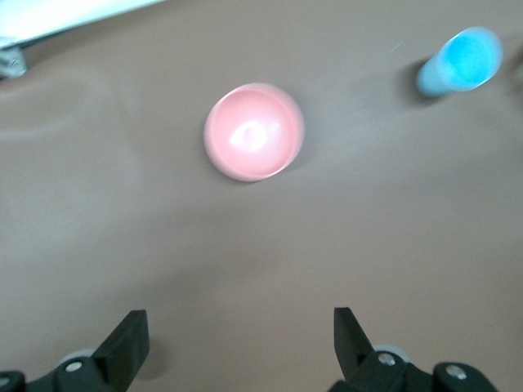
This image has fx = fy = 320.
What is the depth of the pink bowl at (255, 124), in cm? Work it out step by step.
Actual size ≈ 13.6 cm
Edge pixels: (225, 95), (281, 169)
Size in pixels = sqrt((281 - 225)^2 + (169 - 95)^2) = 93 px
Distance = focal length * actual size / size in pixels = 320 * 13.6 / 93 = 46.8 cm
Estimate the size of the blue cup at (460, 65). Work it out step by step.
Actual size ≈ 15.0 cm
Edge pixels: (424, 93), (497, 38)
Size in pixels = sqrt((497 - 424)^2 + (93 - 38)^2) = 91 px
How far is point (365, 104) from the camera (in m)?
0.510
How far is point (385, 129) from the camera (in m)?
0.514
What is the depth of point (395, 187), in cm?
52.1
